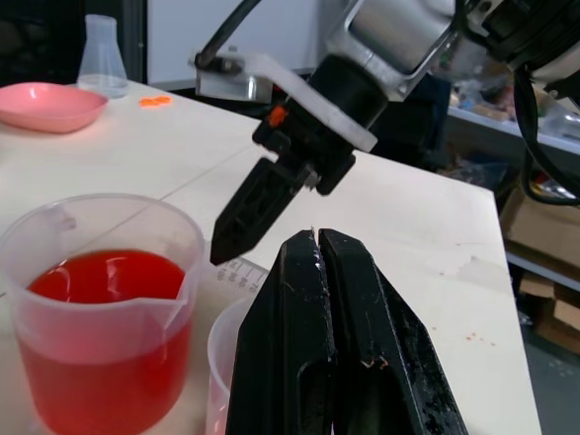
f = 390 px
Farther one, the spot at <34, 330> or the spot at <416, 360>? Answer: spot at <34, 330>
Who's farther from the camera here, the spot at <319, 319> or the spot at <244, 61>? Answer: spot at <244, 61>
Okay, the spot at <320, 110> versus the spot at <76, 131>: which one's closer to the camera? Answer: spot at <320, 110>
